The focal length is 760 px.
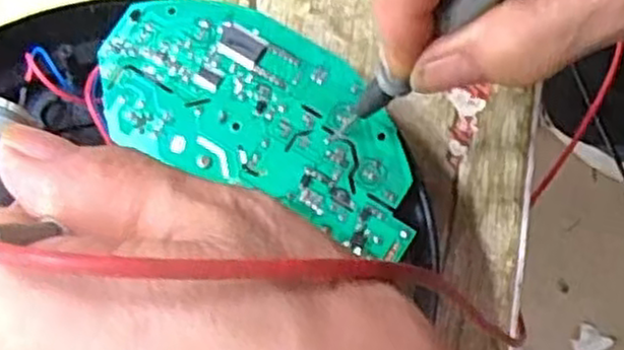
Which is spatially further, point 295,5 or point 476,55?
point 295,5

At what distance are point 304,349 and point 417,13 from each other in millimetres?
124

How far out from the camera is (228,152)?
29.4cm

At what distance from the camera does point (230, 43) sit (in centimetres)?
30.1

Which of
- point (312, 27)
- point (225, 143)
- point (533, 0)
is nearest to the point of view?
point (533, 0)

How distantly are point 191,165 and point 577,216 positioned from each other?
0.59 metres

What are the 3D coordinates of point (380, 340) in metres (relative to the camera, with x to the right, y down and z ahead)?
(0.012, 0.029, 0.133)

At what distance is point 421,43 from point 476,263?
0.12 m

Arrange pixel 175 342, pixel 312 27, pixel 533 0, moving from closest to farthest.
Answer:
pixel 175 342
pixel 533 0
pixel 312 27

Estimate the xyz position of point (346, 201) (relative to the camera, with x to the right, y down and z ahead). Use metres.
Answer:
(0.013, 0.010, 0.284)

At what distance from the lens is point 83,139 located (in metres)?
0.33

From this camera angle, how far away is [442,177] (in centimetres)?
32.4

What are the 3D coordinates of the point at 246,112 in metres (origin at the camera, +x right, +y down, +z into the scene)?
(-0.025, -0.024, 0.296)

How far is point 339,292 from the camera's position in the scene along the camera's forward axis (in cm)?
13.9

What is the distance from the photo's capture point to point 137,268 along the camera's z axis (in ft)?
0.41

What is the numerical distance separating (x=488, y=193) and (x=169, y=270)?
216 mm

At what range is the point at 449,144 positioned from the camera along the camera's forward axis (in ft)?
1.07

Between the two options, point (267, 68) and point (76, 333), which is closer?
point (76, 333)

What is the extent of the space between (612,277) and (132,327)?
0.72m

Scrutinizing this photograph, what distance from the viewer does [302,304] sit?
134 millimetres

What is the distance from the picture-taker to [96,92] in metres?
0.31

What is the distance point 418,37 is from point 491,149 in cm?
11.0

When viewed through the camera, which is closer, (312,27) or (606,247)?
(312,27)
